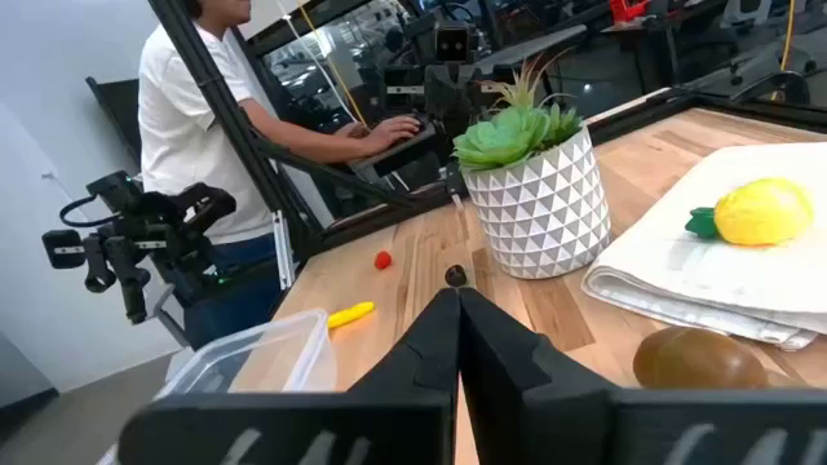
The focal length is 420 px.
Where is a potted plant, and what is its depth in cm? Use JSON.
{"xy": [523, 153], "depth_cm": 37.9}
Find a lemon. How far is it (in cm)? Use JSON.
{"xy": [763, 213], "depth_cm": 29.1}
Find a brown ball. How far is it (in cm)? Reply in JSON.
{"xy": [688, 357], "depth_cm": 22.7}
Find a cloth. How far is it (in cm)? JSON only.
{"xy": [719, 286], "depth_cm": 29.7}
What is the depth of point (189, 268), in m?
0.855
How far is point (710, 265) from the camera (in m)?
0.317
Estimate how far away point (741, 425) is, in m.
0.036
